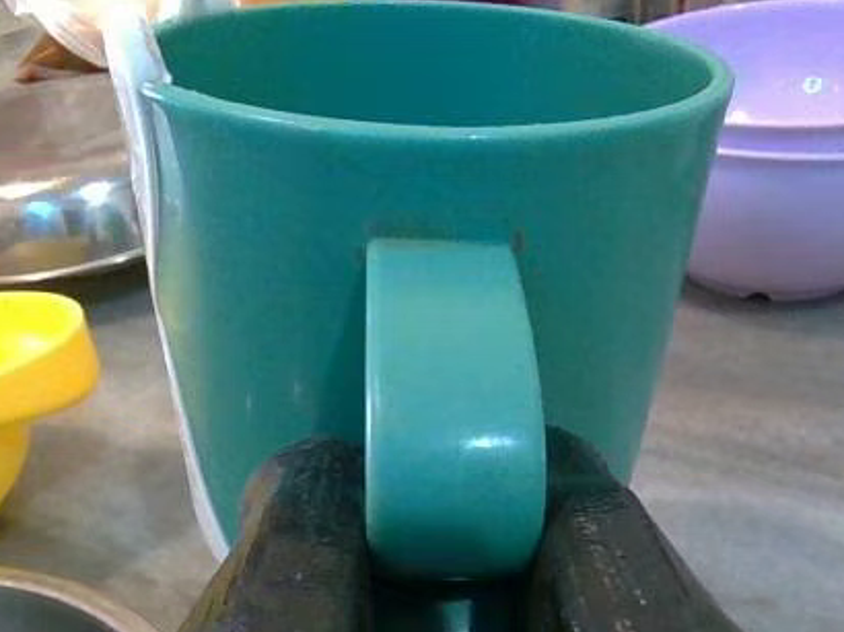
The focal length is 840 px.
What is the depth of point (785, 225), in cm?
25.2
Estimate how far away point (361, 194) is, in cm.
8.5
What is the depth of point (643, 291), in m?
0.108
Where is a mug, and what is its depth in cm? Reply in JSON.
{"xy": [420, 219], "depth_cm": 8.7}
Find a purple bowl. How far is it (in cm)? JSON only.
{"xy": [836, 71], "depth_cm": 30.2}
